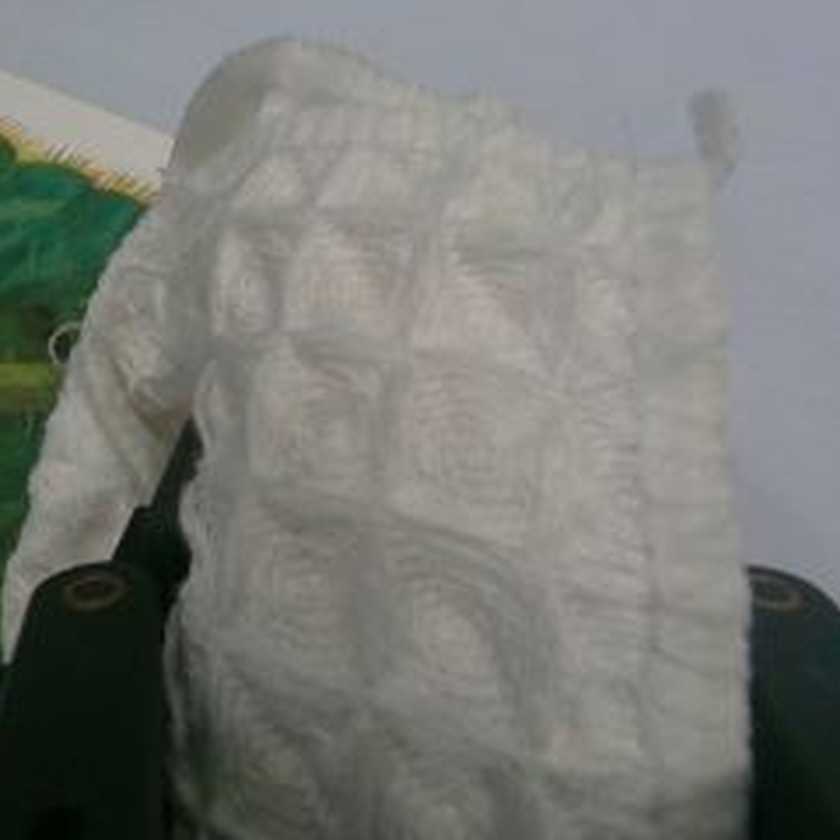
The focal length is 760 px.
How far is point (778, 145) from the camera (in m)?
0.166
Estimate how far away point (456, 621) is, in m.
0.062
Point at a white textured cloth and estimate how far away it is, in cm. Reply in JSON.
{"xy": [411, 288], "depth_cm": 7.3}
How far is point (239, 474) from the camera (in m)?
0.071
